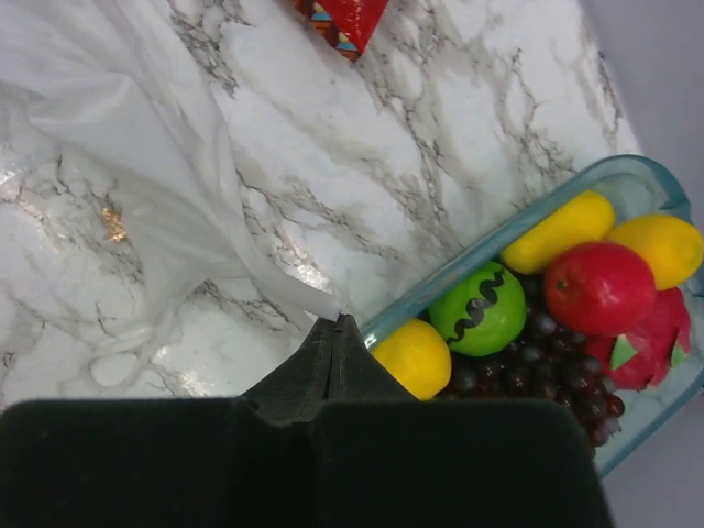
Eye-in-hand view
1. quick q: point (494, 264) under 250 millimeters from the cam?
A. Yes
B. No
B. No
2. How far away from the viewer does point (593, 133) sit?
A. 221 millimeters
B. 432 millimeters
B. 432 millimeters
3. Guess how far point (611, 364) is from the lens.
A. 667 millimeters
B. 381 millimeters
B. 381 millimeters
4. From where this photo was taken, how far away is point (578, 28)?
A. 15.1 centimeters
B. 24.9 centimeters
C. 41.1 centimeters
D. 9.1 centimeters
C. 41.1 centimeters
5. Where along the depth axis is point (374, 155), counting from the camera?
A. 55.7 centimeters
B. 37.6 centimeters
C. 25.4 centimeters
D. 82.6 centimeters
B. 37.6 centimeters
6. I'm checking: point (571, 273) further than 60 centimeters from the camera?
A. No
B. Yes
A. No
